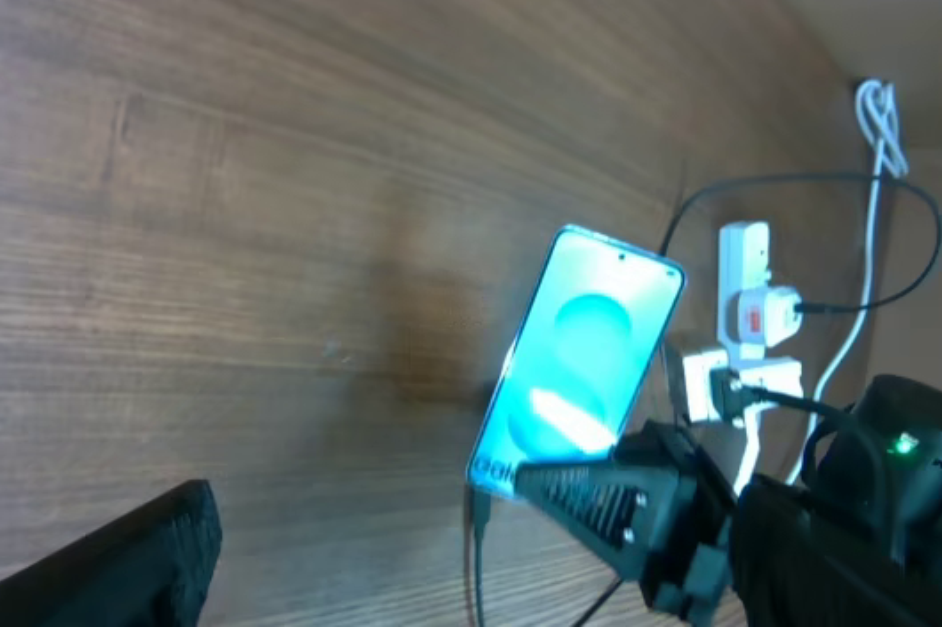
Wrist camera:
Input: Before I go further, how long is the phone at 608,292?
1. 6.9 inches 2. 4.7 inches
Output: 2
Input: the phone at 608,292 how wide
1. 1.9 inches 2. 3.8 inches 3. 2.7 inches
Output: 3
